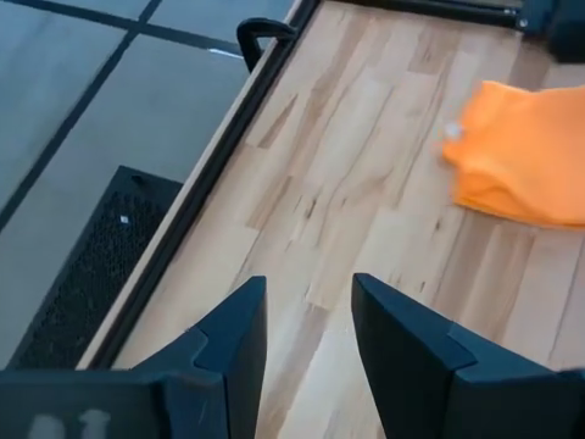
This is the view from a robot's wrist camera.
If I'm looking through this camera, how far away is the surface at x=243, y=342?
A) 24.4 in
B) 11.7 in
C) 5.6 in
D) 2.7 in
D) 2.7 in
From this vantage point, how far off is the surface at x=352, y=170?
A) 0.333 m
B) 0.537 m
B) 0.537 m
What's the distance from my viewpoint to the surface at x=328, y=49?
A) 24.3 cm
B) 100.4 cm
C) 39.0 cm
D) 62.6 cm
D) 62.6 cm
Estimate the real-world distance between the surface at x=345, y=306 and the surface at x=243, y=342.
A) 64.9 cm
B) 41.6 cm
B) 41.6 cm
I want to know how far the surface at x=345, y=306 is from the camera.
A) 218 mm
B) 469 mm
B) 469 mm
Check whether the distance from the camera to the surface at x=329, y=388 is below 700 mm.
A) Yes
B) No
A) Yes
